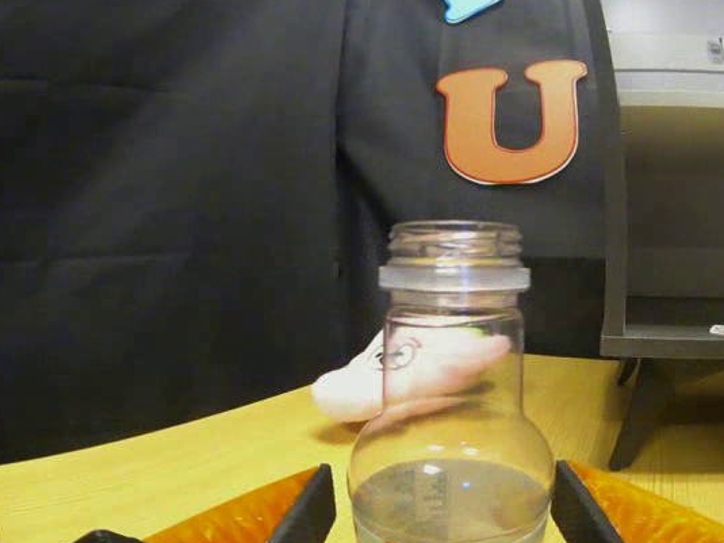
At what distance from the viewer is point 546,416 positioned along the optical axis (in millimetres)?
419

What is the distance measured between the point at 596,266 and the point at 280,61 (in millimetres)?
783

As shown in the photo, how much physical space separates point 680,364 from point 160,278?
0.77 m

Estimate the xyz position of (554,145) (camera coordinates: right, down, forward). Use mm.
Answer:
(326, -256, 673)

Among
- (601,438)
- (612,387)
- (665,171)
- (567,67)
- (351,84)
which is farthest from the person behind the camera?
(351,84)

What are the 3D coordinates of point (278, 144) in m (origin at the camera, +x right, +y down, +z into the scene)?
(-0.179, -0.289, 0.837)

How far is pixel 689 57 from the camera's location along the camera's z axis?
15.46 inches

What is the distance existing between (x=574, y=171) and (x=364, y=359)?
0.51 metres

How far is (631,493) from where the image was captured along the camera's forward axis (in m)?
0.10

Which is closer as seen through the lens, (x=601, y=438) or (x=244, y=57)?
(x=601, y=438)

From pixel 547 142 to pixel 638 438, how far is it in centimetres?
58.7

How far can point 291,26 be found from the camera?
831 millimetres

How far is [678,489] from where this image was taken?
223 mm

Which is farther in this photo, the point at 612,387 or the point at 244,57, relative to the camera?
the point at 244,57

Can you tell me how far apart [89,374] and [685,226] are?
95.5 centimetres

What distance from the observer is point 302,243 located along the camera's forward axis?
0.87 metres

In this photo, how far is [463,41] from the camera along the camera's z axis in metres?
0.79

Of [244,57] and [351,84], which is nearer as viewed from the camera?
[244,57]

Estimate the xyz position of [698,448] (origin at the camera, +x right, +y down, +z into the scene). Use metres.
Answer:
(0.294, 0.186, 0.271)

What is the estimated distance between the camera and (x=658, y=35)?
415mm

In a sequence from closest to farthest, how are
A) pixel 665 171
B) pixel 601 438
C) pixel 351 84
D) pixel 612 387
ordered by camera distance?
pixel 601 438, pixel 665 171, pixel 612 387, pixel 351 84

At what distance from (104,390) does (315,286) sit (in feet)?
1.61

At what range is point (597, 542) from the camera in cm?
8.2
